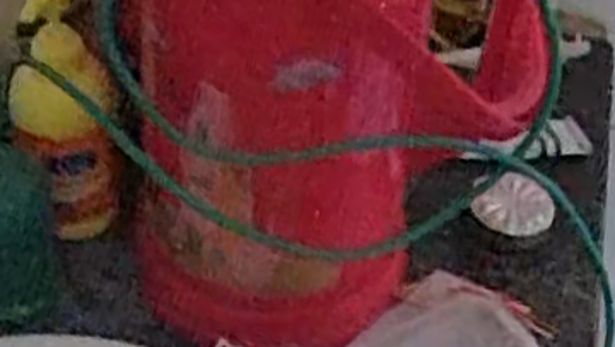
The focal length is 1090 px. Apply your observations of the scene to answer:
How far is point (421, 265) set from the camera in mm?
668

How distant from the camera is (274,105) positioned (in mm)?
523

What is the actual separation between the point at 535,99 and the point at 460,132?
0.04m

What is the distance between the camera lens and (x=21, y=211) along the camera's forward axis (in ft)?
2.09

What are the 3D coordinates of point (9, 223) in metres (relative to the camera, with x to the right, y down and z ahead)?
(-0.172, 0.029, 0.634)

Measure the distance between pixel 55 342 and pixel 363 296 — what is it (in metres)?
0.18

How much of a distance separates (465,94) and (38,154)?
0.28 m

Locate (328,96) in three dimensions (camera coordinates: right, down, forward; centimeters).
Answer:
(1.0, -3.6, 51.1)

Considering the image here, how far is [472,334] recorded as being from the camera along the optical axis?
2.127 ft

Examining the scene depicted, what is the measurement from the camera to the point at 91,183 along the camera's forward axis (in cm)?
65.0

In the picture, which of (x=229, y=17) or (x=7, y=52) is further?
(x=7, y=52)

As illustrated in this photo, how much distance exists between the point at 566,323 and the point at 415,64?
0.814 ft

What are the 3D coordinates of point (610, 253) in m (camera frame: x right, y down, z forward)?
(0.292, 0.077, 1.049)

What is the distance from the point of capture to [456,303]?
65.8 cm

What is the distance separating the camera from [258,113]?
0.53 meters

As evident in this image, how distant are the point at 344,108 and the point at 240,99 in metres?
0.05

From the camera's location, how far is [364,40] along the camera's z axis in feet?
1.57

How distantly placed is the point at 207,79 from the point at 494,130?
0.14 meters

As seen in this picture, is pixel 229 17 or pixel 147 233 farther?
pixel 147 233

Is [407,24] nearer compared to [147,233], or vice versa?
[407,24]

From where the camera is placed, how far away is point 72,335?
0.62 meters
